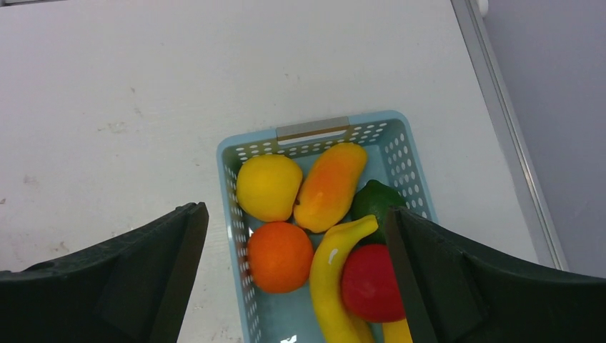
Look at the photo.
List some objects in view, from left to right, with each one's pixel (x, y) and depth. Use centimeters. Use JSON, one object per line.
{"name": "yellow round fruit", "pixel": [267, 187], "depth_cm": 32.8}
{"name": "orange fruit", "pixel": [280, 254], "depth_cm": 31.2}
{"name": "orange mango", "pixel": [326, 196], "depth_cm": 34.3}
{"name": "yellow banana", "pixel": [336, 325], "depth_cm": 30.4}
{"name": "red apple", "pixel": [369, 289], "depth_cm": 28.7}
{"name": "green avocado", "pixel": [375, 198], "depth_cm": 34.4}
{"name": "blue plastic basket", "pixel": [386, 136], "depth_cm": 38.3}

